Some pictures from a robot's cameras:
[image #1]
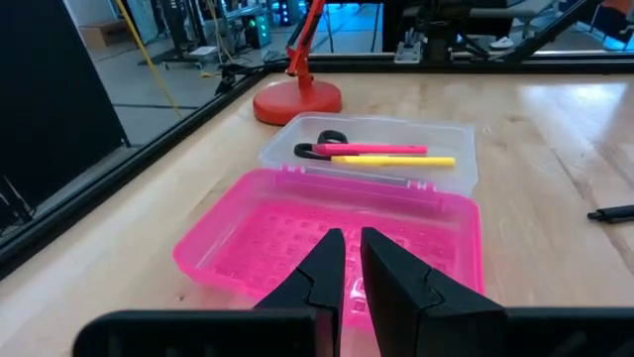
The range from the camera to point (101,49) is 464 centimeters.
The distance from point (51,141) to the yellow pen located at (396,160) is 239 centimeters.
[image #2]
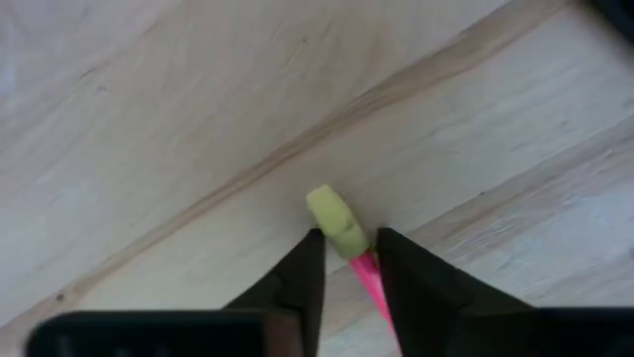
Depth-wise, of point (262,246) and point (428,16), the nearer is point (428,16).
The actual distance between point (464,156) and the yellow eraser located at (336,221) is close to 4 centimeters.
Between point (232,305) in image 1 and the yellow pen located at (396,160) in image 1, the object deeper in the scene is the yellow pen located at (396,160) in image 1.
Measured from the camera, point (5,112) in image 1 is 173 centimeters away.
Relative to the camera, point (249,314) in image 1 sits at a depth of 4 centimeters.
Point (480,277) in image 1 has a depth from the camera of 23 centimeters.
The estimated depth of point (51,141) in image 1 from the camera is 197 centimeters.
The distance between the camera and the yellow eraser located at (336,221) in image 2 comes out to 10 centimeters.
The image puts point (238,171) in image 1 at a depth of 41 centimeters.
